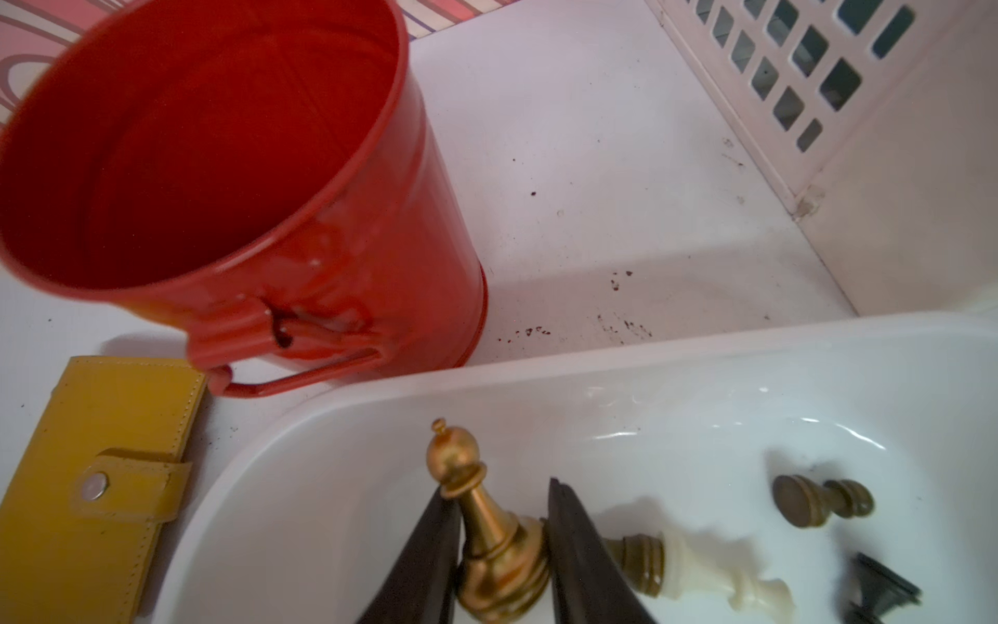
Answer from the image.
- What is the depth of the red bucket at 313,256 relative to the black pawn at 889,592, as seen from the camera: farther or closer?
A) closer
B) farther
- A
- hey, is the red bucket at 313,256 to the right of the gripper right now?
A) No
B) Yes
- A
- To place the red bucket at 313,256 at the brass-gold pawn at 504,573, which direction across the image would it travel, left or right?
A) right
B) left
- A
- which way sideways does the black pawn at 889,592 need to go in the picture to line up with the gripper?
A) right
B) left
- B
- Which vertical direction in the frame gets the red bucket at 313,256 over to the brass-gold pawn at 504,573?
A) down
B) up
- A
